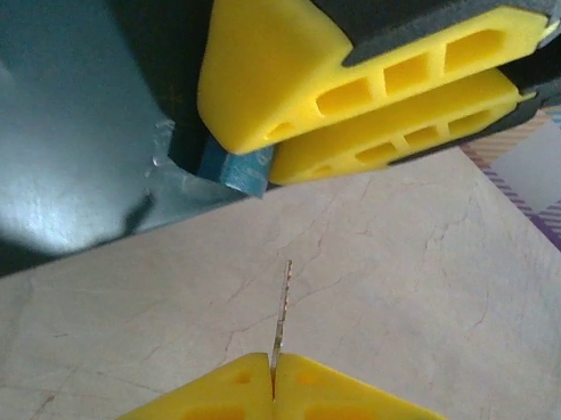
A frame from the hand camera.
Looking through the camera, the point at (356, 258) is about 29.7 centimeters away.
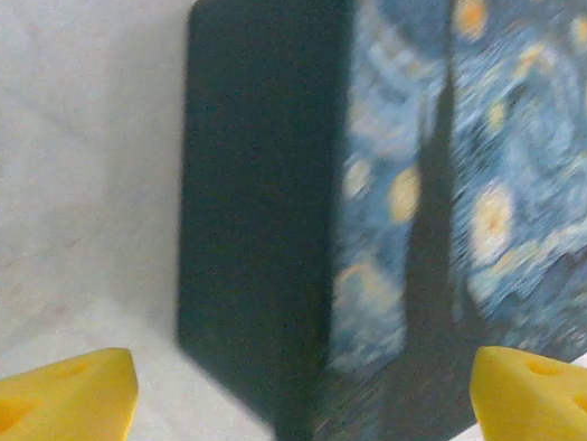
Looking through the camera, the point at (517, 395) is about 7.6 centimeters away.
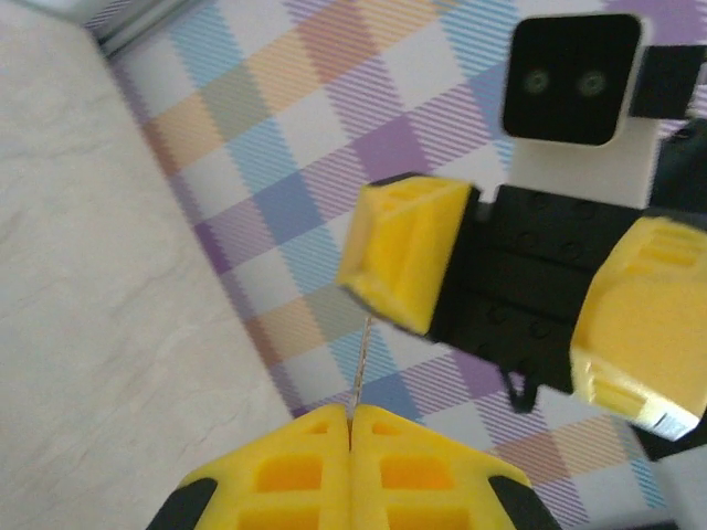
Looking through the camera, the point at (359, 109) is about 61.7 centimeters away.
